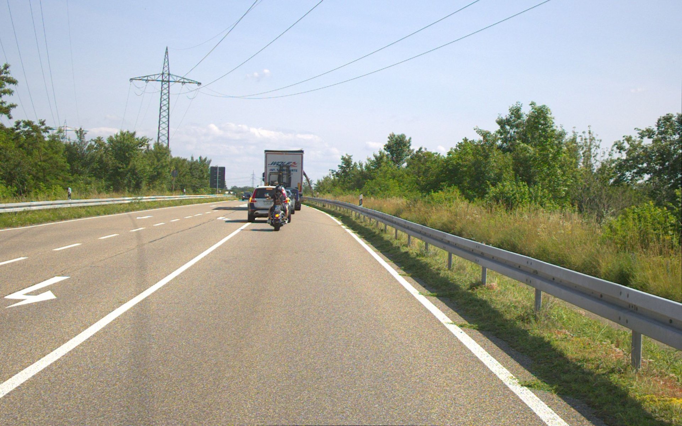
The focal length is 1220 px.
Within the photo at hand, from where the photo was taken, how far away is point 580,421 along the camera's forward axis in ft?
26.3

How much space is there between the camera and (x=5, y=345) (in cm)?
1140

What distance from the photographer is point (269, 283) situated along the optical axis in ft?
61.5

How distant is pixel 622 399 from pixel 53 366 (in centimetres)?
464

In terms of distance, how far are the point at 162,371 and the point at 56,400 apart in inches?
59.1

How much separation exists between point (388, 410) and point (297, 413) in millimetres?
623

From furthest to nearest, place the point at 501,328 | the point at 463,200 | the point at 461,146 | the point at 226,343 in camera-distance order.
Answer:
the point at 461,146, the point at 463,200, the point at 501,328, the point at 226,343

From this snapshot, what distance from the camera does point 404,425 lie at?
25.7ft

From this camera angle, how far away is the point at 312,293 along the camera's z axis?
17.2 metres

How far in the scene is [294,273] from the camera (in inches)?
828

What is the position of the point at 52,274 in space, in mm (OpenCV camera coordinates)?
(-4638, 1064, 19721)

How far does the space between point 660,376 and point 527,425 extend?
200 centimetres

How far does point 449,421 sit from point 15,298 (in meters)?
9.37

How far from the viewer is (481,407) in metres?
8.47

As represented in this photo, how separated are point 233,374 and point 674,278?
1174 centimetres

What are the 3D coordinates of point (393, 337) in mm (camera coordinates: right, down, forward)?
(552, 1294, 12268)

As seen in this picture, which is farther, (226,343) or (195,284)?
(195,284)

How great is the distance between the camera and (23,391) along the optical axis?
8892 millimetres

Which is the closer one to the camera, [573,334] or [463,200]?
[573,334]

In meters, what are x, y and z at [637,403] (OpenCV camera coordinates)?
(2.05, 1.33, 8.34)

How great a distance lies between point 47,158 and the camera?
254 ft

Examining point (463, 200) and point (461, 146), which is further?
point (461, 146)

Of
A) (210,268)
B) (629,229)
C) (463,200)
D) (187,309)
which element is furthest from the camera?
(463,200)
